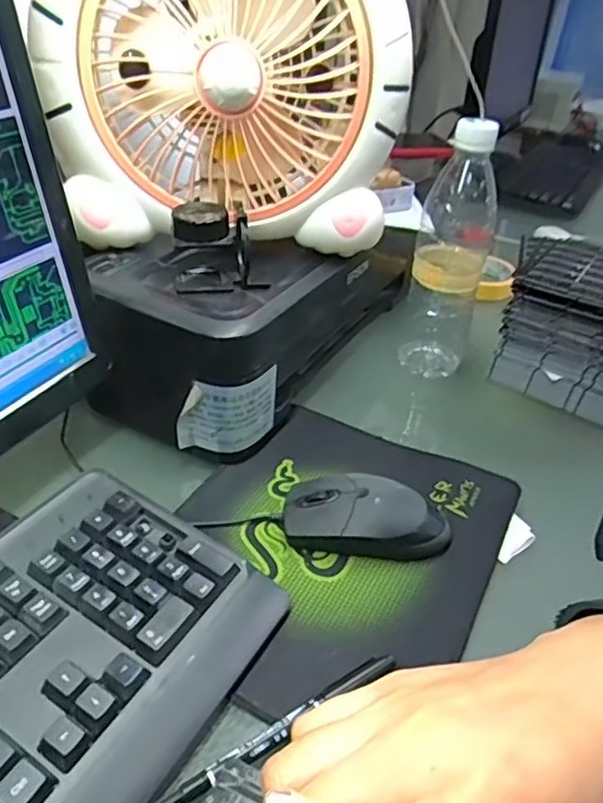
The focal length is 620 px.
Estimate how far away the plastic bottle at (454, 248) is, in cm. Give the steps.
Opposite edges: (480, 117), (427, 379)
Real size ≈ 24.5 cm
Size in pixels = √((480 - 427)² + (379 - 117)²) = 267 px
Depth = focal length × real size / size in pixels = 620 × 24.5 / 267 = 56.9 cm
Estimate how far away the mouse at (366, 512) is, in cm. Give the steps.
Opposite edges: (283, 508), (450, 527)
Real size ≈ 11.6 cm
Size in pixels = √((450 - 283)² + (527 - 508)²) = 168 px
Depth = focal length × real size / size in pixels = 620 × 11.6 / 168 = 42.8 cm
